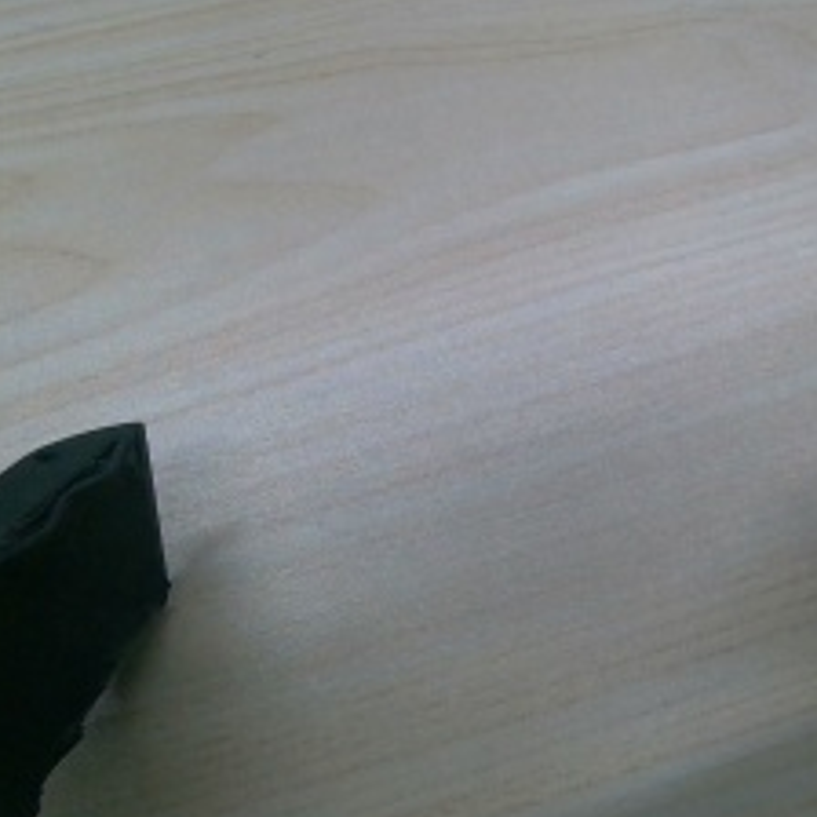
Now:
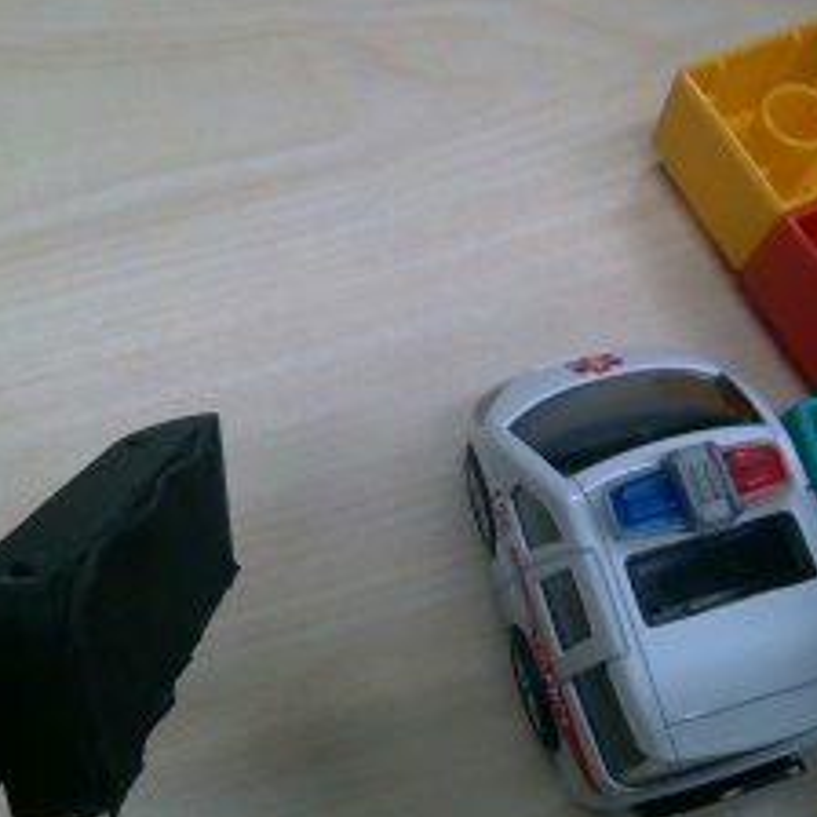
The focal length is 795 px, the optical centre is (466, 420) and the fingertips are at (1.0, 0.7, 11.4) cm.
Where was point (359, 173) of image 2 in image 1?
out of view
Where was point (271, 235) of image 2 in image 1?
[757, 229]
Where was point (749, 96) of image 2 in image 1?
out of view
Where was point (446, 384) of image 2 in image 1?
out of view
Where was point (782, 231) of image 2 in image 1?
out of view
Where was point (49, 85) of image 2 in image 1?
[452, 82]
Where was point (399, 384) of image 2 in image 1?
out of view
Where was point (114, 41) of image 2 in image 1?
[513, 35]
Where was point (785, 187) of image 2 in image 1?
out of view
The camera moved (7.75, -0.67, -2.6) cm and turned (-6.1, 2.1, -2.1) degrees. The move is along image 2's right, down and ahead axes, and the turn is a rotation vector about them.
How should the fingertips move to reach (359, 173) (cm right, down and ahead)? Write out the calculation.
In image 1: out of view, so can't triangulate
Estimated depth ≈ 15.1 cm
Right of the camera = (x − centre x) × depth ÷ focal length = (359 − 466) × 15.1 ÷ 795 = -2.0 cm
Down from the camera = (y − centre y) × depth ÷ focal length = (173 − 420) × 15.1 ÷ 795 = -4.7 cm
From the fingertips = (right, down, depth) − fingertips = (-2.0, -4.7, 15.1) − (1.0, 0.7, 11.4) = (-3.0, -5.4, 3.7) cm
Between the fingers? no
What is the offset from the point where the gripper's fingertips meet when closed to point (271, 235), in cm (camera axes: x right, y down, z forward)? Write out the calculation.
In image 1: (757, 229)
Lens distortion: small
With the camera's turn undone = (757, 229) rotated by (6.1, -2.1, 2.1) degrees = (741, 151)
Disparity in x = 741 − 271 = 470 px
Pixels from centre = 741 − 466 = 275 px
Depth = (focal length × move right − pixels from centre × move ahead) ÷ disparity = (795 × 7.75 − 275 × (-2.6)) ÷ 470 = (6161.25 − (-715)) ÷ 470 = 6876.25 ÷ 470 = 14.6 cm
Right of the camera = (x − centre x) × depth ÷ focal length = (271 − 466) × 14.6 ÷ 795 = -3.6 cm
Down from the camera = (y − centre y) × depth ÷ focal length = (235 − 420) × 14.6 ÷ 795 = -3.4 cm
From the fingertips = (right, down, depth) − fingertips = (-3.6, -3.4, 14.6) − (1.0, 0.7, 11.4) = (-4.6, -4.1, 3.2) cm
Between the fingers? no
